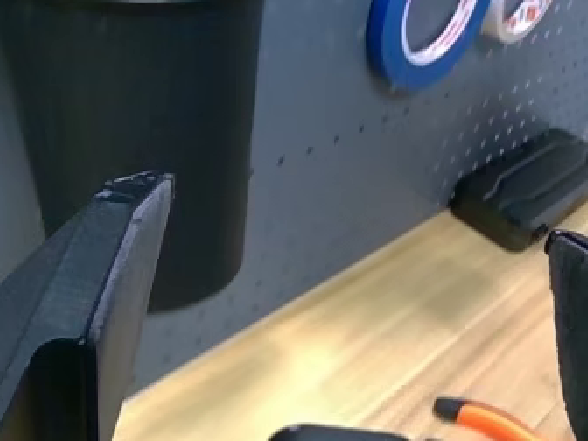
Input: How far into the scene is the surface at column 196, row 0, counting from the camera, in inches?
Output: It's about 6.0 in away.
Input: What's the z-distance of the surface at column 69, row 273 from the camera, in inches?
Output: It's roughly 3.5 in from the lens.
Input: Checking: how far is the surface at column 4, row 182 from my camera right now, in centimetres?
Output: The camera is 27.0 cm from the surface at column 4, row 182.
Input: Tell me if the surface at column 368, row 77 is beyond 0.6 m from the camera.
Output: No
